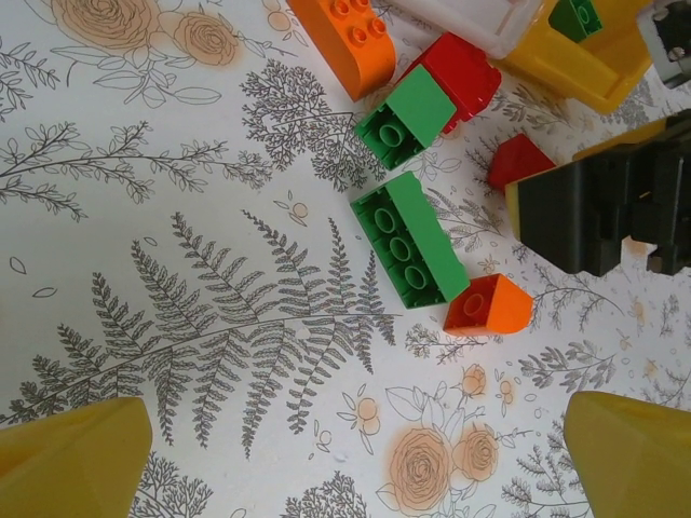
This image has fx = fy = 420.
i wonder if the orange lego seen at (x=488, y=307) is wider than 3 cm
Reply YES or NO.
YES

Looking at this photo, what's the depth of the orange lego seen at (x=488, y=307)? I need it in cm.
21.2 cm

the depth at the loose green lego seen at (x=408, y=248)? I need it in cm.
20.1 cm

